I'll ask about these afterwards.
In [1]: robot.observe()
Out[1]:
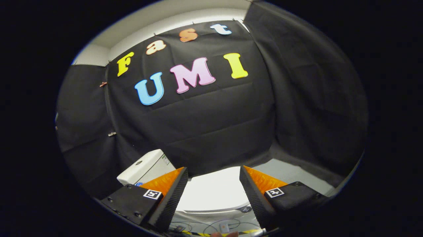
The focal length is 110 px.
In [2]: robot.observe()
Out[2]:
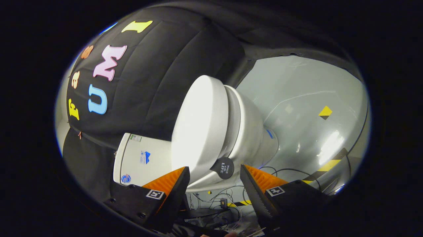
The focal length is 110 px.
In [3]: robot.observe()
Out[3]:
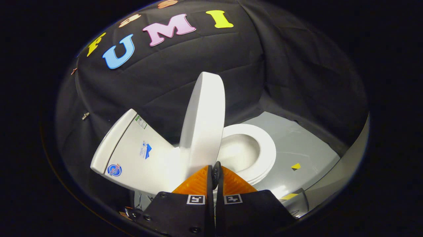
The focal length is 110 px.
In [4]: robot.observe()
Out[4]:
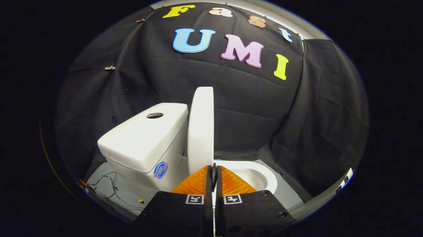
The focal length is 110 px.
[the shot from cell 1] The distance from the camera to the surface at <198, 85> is 0.87 m.
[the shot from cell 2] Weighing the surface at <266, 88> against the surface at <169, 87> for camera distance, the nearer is the surface at <266, 88>.
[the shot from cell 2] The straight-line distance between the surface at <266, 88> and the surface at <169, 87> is 0.67 m.
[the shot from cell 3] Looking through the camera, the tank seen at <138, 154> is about 0.28 m away.
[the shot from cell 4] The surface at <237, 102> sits 0.83 m from the camera.
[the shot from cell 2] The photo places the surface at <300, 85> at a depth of 0.35 m.
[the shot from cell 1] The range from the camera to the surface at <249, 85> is 0.89 m.
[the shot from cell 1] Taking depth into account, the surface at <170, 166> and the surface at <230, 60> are 1.08 m apart.
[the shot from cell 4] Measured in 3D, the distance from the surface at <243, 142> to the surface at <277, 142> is 0.42 m.
